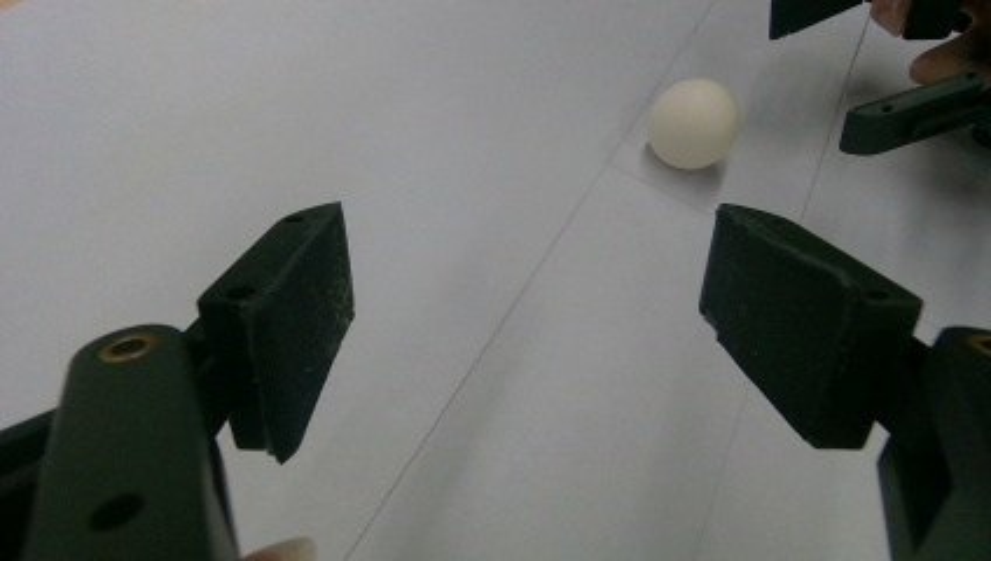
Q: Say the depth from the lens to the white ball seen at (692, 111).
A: It's 21.7 centimeters away.
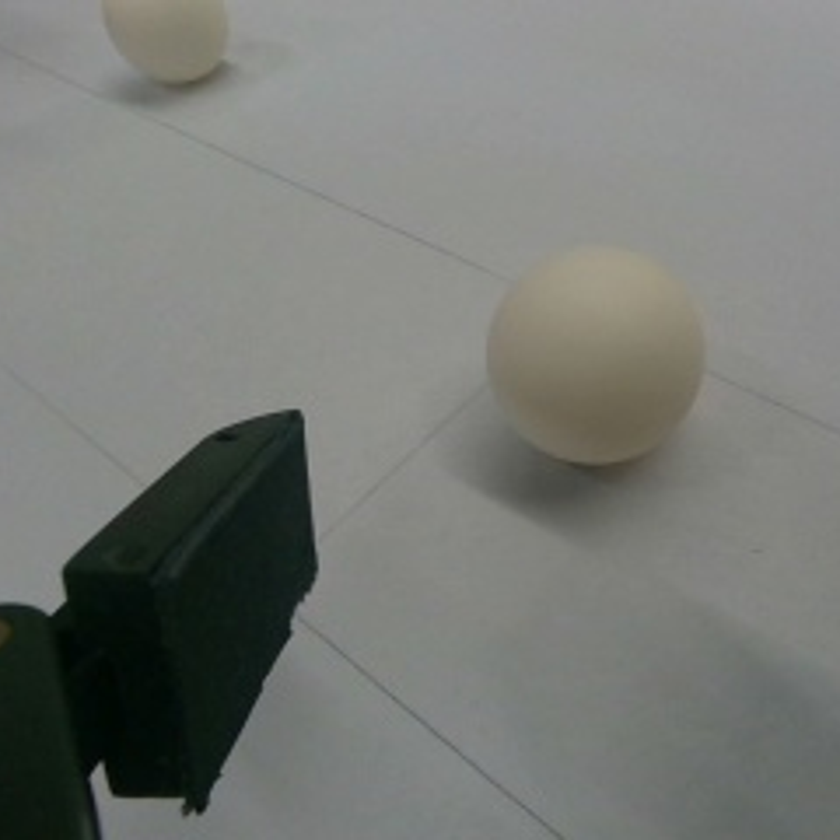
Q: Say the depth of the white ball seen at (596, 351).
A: It's 12.3 centimeters away.
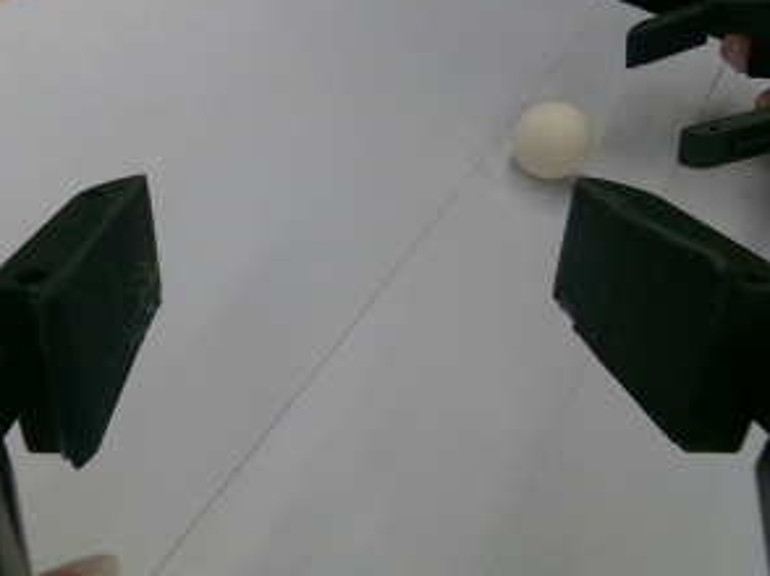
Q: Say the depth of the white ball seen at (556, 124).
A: It's 28.4 centimeters away.
